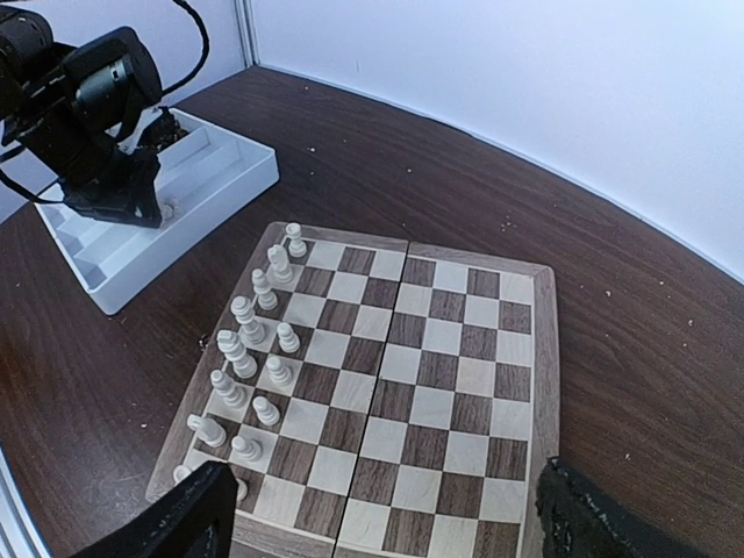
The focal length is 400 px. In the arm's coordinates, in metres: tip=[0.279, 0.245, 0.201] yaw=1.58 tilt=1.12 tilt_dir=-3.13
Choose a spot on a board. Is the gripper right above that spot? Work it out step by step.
Board: pixel (409, 446)
Spot straight below the gripper: (383, 528)
Offset right in the image ≈ 0.019 m
Offset up in the image ≈ 0.058 m
Image right, in the arm's axes = (cos(yaw), sin(yaw)) = (cos(1.58), sin(1.58)) = (-0.009, 1.000)
Image up, in the arm's axes = (-sin(yaw), cos(yaw)) = (-1.000, -0.009)
Move = offset right * image right + offset up * image up = 0.019 * (-0.009, 1.000) + 0.058 * (-1.000, -0.009) = (-0.058, 0.018) m
Goal = tip + move = (0.279, 0.245) + (-0.058, 0.018) = (0.221, 0.263) m
Length of the move = sqrt((-0.058)^2 + 0.018^2) = 0.061 m
Lined up (within 0.02 m)? 0.061 >= 0.02, so no
